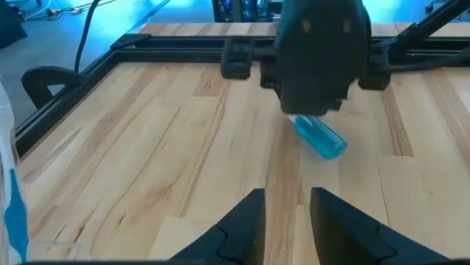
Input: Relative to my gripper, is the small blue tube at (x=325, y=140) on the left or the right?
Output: Right, judging by the image.
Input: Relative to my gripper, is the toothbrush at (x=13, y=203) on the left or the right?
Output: Left, judging by the image.
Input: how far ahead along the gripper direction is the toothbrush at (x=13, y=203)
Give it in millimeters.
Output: Something like 46 millimeters.
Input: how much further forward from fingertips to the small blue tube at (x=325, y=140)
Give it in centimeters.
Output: 22.2 centimeters forward.
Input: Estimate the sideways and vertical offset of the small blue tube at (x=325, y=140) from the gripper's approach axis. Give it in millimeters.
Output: It's 60 millimeters right and 55 millimeters down in the gripper's frame.
